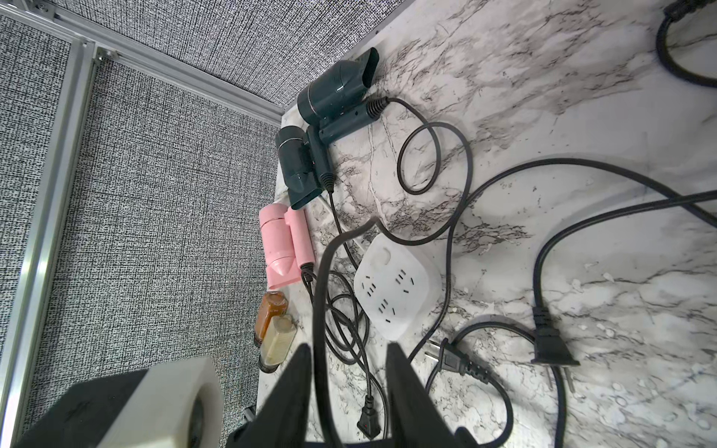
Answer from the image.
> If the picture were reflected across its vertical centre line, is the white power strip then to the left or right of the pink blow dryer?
left
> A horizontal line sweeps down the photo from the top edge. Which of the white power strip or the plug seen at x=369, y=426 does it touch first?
the white power strip
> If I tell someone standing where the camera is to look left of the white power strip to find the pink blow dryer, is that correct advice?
yes
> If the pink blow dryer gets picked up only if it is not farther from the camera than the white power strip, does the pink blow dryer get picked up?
no
